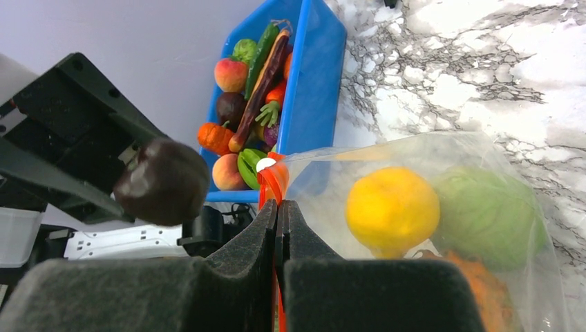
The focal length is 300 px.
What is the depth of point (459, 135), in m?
0.348
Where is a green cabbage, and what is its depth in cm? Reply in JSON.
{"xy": [491, 227], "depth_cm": 25.7}
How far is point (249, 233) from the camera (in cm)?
9.7
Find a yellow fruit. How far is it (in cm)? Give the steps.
Position in the image: (393, 202)
Opposite edges: (367, 175), (416, 244)
Span in pixels = √((416 − 367)² + (244 − 175)²) = 85 px
True span ≈ 6.7 cm
Distance = focal length × true span / span in pixels = 300 × 6.7 / 85 = 23.6 cm
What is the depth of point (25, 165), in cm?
20.7
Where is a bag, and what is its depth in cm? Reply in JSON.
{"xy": [423, 196], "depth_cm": 23.6}
